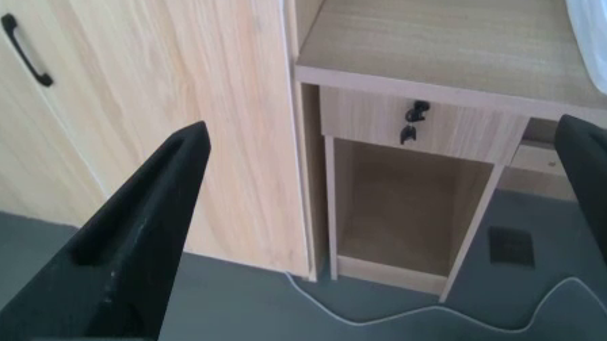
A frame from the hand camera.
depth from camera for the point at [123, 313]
About 8.5 cm from the camera.

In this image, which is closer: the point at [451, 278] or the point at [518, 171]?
The point at [451, 278] is nearer the lens.

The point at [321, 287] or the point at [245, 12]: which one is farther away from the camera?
The point at [321, 287] is further.

